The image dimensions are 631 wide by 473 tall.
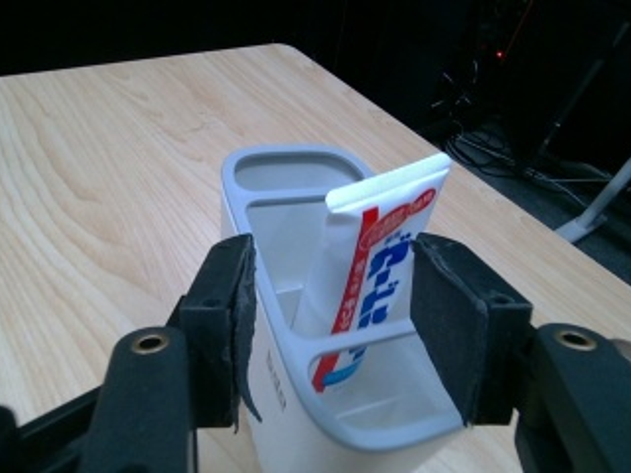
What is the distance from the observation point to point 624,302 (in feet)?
1.192

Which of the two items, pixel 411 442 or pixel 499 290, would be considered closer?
pixel 499 290

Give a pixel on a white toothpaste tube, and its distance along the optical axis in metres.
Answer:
(373, 261), 0.162 metres

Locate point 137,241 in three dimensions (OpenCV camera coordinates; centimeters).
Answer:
(-12.9, 0.4, 30.4)

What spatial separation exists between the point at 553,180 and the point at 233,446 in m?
1.861

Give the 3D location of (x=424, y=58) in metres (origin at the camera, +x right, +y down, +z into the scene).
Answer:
(0.341, -0.559, 1.353)

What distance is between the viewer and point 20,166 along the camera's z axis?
33.2 cm

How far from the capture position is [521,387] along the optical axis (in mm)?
71

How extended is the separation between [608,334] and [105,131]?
1.492ft

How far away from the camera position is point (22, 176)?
0.325 metres

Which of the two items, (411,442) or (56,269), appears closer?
(411,442)

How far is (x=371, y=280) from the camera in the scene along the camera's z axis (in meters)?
0.168

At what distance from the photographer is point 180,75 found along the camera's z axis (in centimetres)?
48.7

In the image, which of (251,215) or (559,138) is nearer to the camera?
(251,215)

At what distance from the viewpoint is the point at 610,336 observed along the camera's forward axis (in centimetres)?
33.3

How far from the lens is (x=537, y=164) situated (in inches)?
71.48

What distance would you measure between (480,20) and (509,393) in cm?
189.3

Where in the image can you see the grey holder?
(330, 389)
